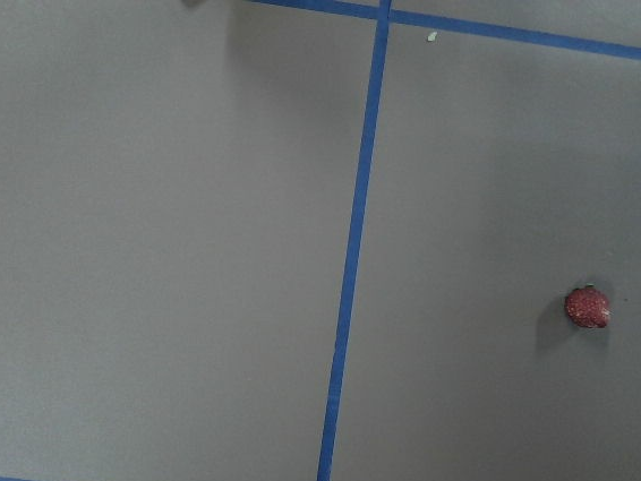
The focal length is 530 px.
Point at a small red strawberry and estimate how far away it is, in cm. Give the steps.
Position in the image: (587, 305)
Endpoints: (587, 285), (587, 327)
Size in the image = 327 - 285 = 42 px
True size ~ 3.2 cm
Depth = focal length * true size / size in the image = 530 * 3.2 / 42 = 40.4 cm
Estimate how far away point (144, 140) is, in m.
0.400
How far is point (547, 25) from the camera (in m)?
0.410
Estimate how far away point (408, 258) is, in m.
0.412
